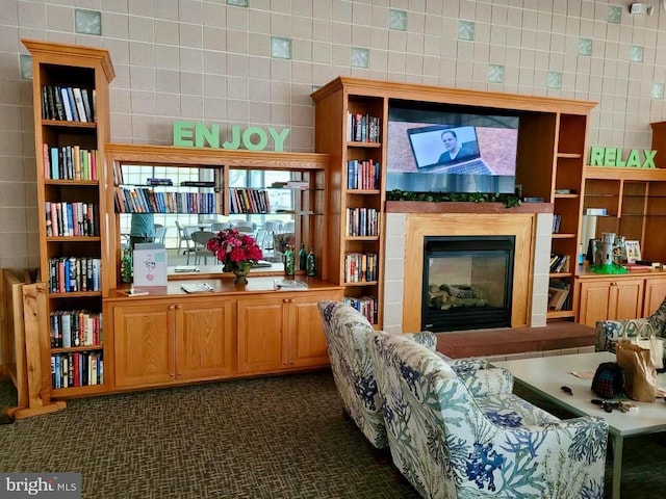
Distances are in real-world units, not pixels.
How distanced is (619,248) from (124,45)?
521cm

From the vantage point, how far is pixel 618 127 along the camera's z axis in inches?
226

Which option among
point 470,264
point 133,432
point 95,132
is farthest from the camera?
point 470,264

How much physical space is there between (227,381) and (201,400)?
1.23ft

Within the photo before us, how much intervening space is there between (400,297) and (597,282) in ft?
7.28

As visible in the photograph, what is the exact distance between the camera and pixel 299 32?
450 centimetres

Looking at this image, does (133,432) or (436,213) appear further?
(436,213)

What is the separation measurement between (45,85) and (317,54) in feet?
7.19

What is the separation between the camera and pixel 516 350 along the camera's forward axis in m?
4.54

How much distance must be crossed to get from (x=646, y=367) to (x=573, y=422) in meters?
0.83

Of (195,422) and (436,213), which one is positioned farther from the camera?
(436,213)

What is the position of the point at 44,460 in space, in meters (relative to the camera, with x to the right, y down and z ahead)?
(-1.60, 1.16, 2.87)

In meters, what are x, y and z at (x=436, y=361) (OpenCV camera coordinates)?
(0.39, 0.42, 1.94)

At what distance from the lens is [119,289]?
3.92 metres

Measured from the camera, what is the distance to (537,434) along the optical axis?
2092 millimetres

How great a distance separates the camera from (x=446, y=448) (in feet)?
6.41

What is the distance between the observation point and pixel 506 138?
4.95 meters

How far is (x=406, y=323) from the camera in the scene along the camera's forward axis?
4.57 m

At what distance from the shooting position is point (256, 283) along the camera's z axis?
4309mm

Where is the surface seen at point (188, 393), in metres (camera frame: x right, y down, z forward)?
(-1.06, 1.06, 3.83)

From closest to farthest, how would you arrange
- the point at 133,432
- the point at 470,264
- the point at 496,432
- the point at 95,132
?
the point at 496,432 → the point at 133,432 → the point at 95,132 → the point at 470,264

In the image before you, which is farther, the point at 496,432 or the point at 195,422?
the point at 195,422

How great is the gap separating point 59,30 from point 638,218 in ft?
19.9
